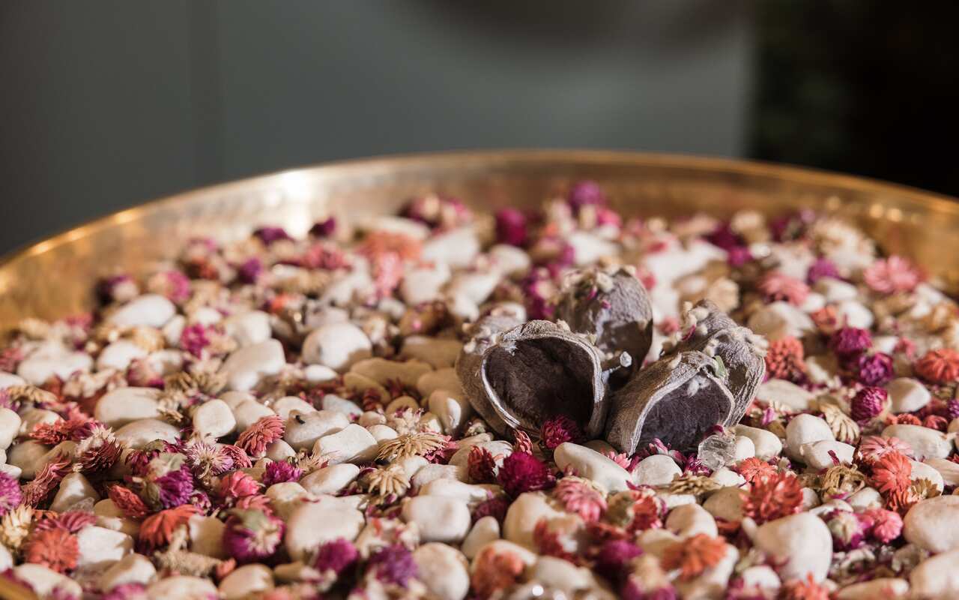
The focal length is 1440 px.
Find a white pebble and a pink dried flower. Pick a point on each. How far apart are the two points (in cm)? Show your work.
White pebble: pixel (336, 346), depth ≈ 53.7 cm
Pink dried flower: pixel (252, 535), depth ≈ 41.4 cm
Difference across the image ≈ 5.2 cm
Depth difference = 53.7 - 41.4 = 12.3 cm
Straight-line distance = √(difference across the image² + depth difference²) = √(5.2² + 12.3²) = 13.4 cm
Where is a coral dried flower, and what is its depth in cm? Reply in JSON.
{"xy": [694, 555], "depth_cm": 39.8}
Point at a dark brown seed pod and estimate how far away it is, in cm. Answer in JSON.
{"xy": [533, 376], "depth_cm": 46.9}
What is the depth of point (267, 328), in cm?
56.3
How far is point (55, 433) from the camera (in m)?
0.483
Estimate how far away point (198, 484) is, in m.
0.451
